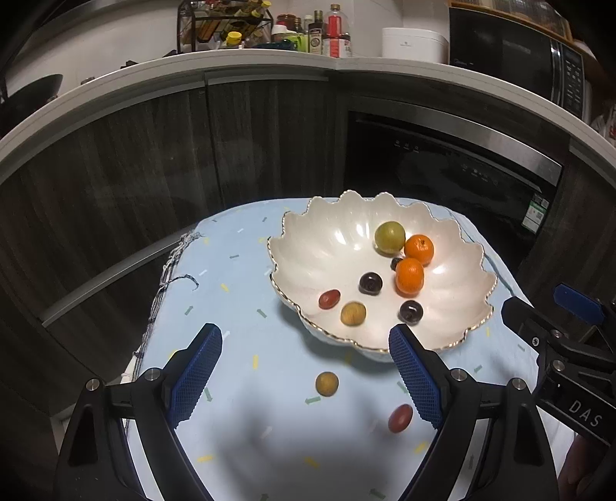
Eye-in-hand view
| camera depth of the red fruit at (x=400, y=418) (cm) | 16 |
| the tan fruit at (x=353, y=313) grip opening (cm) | 3 |
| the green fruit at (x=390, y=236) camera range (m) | 0.32 |
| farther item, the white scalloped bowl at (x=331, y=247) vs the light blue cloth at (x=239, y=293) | white scalloped bowl |
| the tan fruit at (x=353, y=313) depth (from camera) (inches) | 10 |
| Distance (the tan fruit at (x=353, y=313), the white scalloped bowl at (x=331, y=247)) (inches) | 5 |
